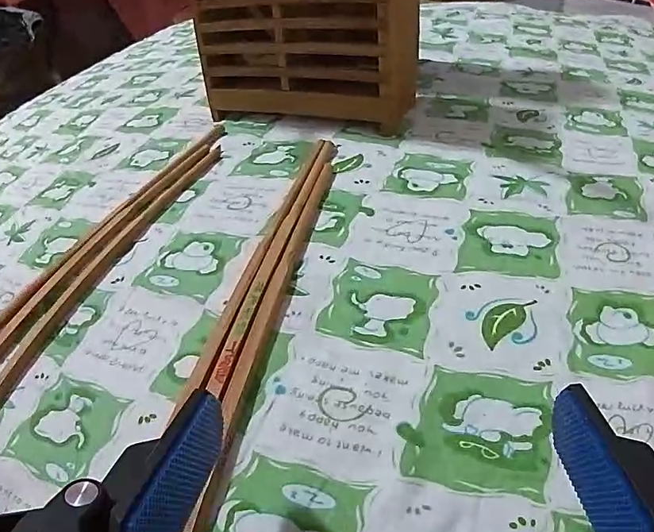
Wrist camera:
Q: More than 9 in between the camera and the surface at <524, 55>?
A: yep
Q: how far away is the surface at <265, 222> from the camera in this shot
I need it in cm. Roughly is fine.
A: 24 cm
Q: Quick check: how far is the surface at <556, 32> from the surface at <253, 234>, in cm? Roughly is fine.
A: 43 cm
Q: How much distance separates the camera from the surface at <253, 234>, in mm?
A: 233 mm
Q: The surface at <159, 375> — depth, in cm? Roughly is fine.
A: 18 cm
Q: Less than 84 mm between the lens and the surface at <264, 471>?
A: nope
